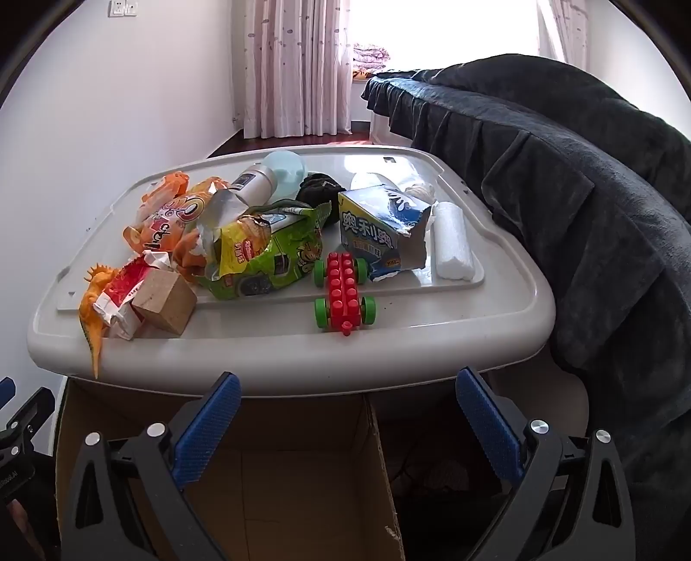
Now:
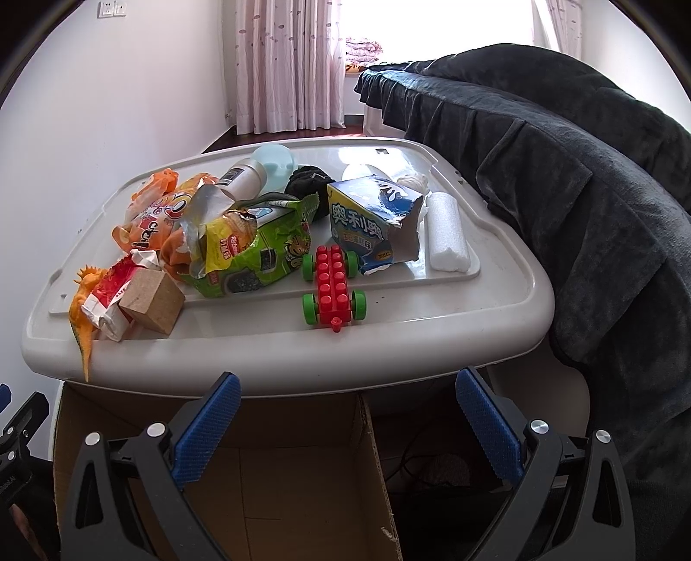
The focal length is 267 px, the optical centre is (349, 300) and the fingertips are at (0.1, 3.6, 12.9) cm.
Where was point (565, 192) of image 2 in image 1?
[567, 203]
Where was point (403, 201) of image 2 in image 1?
[412, 211]
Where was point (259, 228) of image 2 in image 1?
[273, 234]
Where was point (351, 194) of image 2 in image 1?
[361, 203]
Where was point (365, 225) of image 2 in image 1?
[375, 233]
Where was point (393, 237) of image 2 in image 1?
[402, 246]
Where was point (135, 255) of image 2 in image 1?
[148, 255]
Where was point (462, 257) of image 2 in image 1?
[467, 266]
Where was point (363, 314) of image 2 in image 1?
[372, 319]
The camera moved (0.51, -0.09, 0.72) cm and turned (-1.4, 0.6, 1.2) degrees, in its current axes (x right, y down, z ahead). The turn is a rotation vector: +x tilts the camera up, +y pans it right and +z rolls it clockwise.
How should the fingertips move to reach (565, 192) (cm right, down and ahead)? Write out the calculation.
In image 1: (567, 203)
Lens distortion: too large to triangulate
Depth by eye ≈ 18.6 cm
Right of the camera ≈ 21.9 cm
Down from the camera ≈ -11.0 cm
From the fingertips = (right, down, depth) − fingertips = (21.9, -11.0, 18.6) − (0.1, 3.6, 12.9) = (21.8, -14.6, 5.7) cm
Would closing now pinch that exact spot? no
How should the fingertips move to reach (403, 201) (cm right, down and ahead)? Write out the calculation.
In image 1: (412, 211)
Lens distortion: small
With the camera's turn undone = (412, 211) rotated by (1.4, -0.6, -1.2) degrees = (408, 203)
Shift in x = 408 − 403 = 5 px, too small to triangulate
Depth by eye ≈ 17.8 cm
Right of the camera ≈ 3.9 cm
Down from the camera ≈ -7.0 cm
From the fingertips = (right, down, depth) − fingertips = (3.9, -7.0, 17.8) − (0.1, 3.6, 12.9) = (3.8, -10.6, 4.9) cm
Would closing now pinch that exact spot? no
